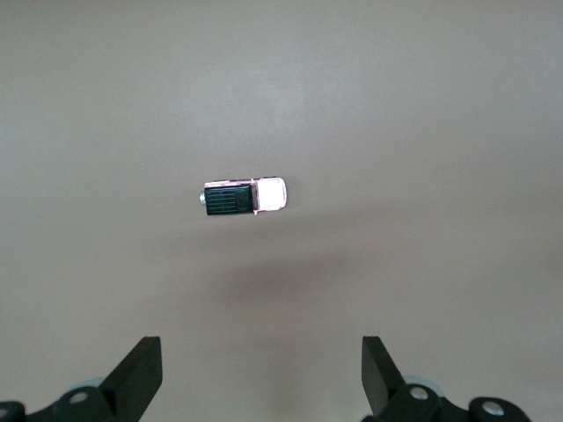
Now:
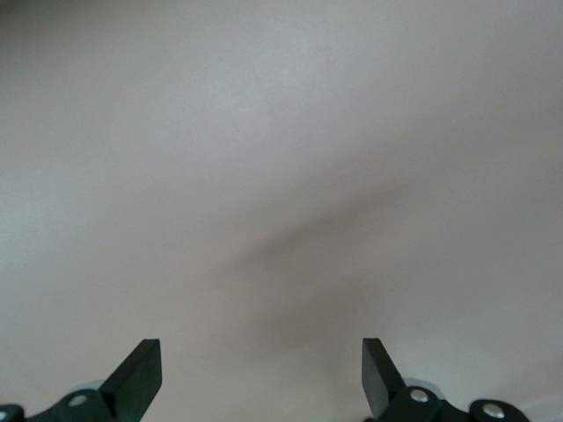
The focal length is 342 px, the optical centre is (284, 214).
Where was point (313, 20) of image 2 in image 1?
[371, 47]
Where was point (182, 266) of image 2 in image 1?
[167, 236]
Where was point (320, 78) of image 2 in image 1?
[361, 100]
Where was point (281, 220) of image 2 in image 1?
[281, 219]
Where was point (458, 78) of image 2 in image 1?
[479, 142]
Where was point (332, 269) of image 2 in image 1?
[313, 282]
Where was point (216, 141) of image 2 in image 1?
[246, 124]
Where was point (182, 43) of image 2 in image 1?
[246, 23]
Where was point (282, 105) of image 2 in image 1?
[319, 113]
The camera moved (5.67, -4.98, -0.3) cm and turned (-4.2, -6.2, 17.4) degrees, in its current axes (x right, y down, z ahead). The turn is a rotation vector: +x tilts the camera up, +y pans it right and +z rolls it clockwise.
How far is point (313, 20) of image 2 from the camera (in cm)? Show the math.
In image 1: (371, 47)
Lens distortion: small
With the camera's turn undone = (371, 47) rotated by (4.2, 6.2, -17.4) degrees = (353, -16)
Parallax in x = 353 - 313 = 40 px
Pixels from centre = 353 - 284 = 69 px
Depth = (focal length * move right - pixels from centre * move ahead) / parallax = (342 * 5.67 - 69 * (-0.3)) / 40 = (1939.14 - (-20.7)) / 40 = 1959.84 / 40 = 49.0 cm
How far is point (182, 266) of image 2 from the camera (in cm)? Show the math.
In image 1: (167, 236)
Lens distortion: small
With the camera's turn undone = (167, 236) rotated by (4.2, 6.2, -17.4) degrees = (215, 238)
Parallax in x = 215 - 182 = 33 px
Pixels from centre = 215 - 284 = -69 px
Depth = (focal length * move right - pixels from centre * move ahead) / parallax = (342 * 5.67 - (-69) * (-0.3)) / 33 = (1939.14 - 20.7) / 33 = 1918.44 / 33 = 58.1 cm
